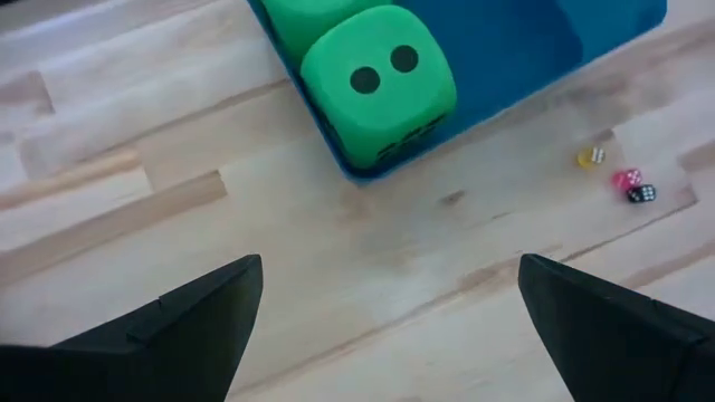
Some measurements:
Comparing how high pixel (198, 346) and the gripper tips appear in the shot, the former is lower.
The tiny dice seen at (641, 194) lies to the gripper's right.
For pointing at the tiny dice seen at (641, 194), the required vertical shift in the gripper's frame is down.
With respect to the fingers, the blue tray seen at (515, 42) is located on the right.
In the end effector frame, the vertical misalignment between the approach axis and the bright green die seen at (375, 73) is 55 mm up.
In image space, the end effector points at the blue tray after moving up.
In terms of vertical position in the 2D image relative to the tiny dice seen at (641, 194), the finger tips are further down.
